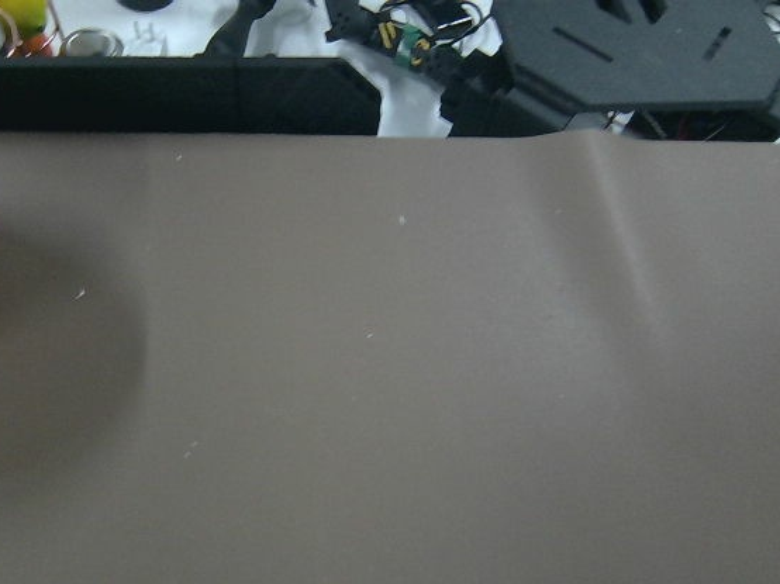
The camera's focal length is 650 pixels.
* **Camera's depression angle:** 58 degrees
